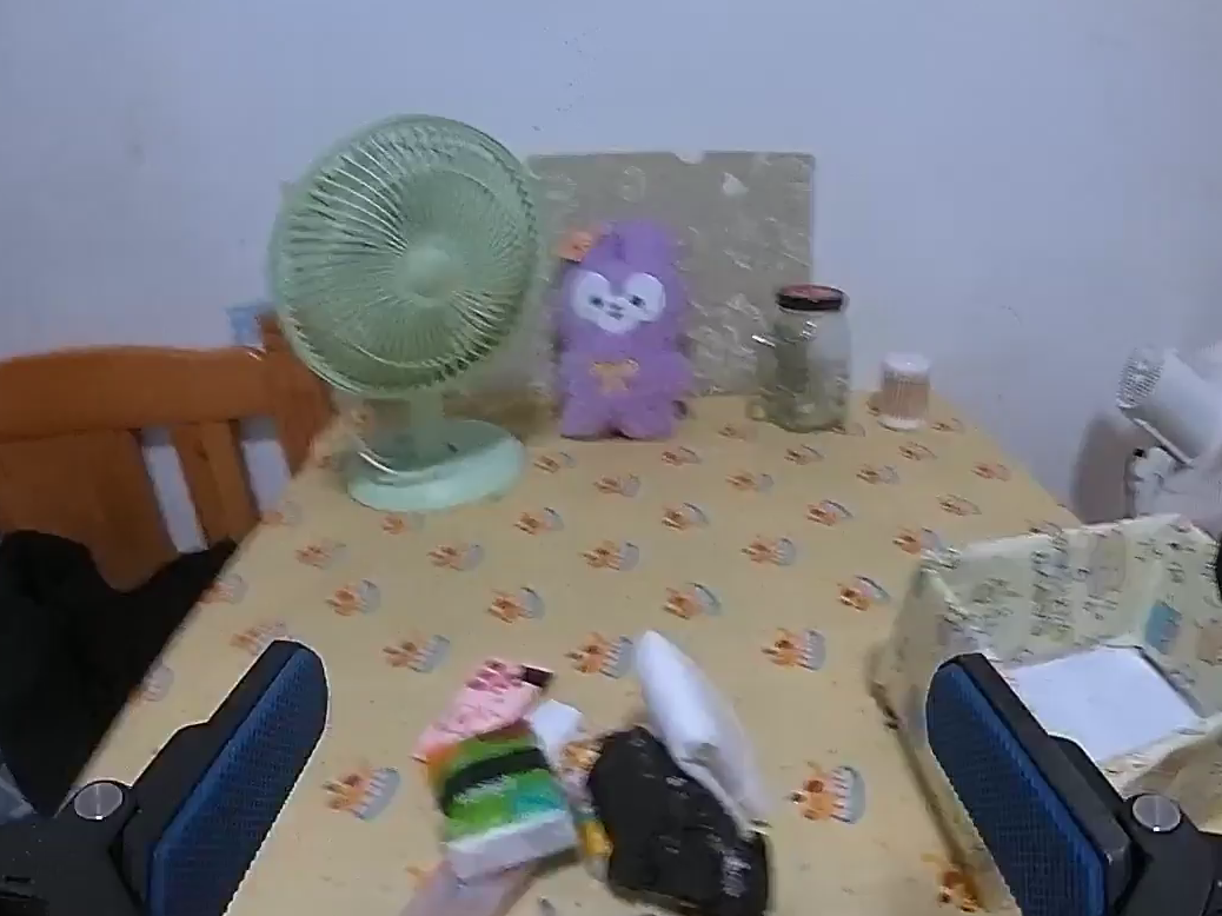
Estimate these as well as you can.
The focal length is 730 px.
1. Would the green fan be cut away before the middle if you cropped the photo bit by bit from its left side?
yes
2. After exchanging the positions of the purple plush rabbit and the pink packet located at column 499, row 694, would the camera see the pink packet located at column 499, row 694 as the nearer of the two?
no
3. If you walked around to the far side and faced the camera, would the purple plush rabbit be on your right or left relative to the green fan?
left
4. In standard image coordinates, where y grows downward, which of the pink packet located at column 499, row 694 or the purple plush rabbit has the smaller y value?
the purple plush rabbit
